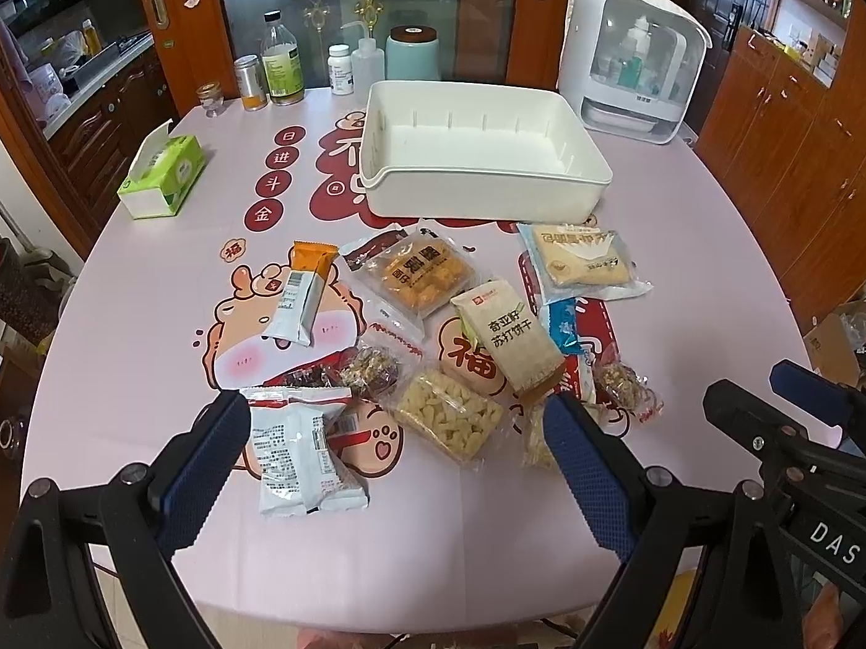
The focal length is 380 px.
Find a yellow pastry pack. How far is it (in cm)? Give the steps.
Position in the image: (419, 273)
Edges: (385, 297), (456, 247)
Span in the image = √((456 - 385)² + (297 - 247)²) = 87 px
Real span ≈ 9.1 cm
Depth = focal length · real span / span in the image = 380 · 9.1 / 87 = 39.7 cm
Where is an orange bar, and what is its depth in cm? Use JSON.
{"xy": [303, 291], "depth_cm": 38.9}
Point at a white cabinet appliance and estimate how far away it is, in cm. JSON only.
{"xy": [634, 62], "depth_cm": 48.9}
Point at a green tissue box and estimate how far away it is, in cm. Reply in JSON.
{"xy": [162, 174], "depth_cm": 46.0}
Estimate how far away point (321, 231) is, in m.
0.47
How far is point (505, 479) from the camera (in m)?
0.29
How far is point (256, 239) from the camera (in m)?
0.46
